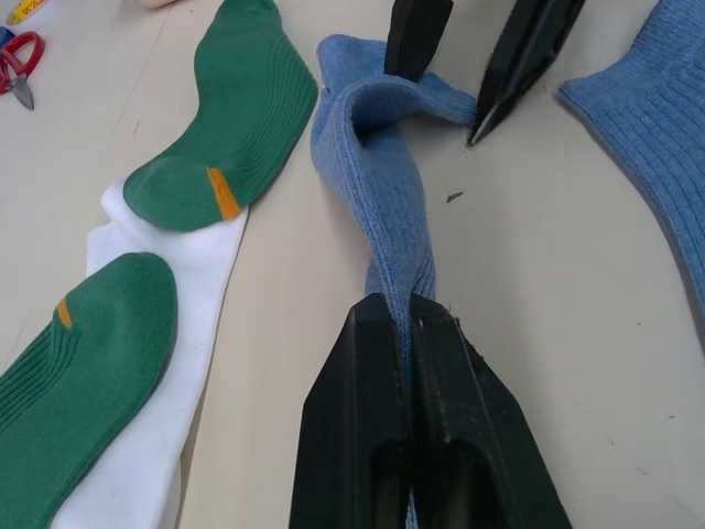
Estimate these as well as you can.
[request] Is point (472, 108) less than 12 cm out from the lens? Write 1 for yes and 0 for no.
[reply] 0
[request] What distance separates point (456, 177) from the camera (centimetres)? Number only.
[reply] 16.1
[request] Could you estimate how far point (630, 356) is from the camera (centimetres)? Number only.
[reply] 11.3
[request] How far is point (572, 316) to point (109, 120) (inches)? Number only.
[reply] 12.4
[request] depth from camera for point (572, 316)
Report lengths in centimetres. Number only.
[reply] 12.3
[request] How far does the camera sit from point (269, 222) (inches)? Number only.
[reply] 7.5
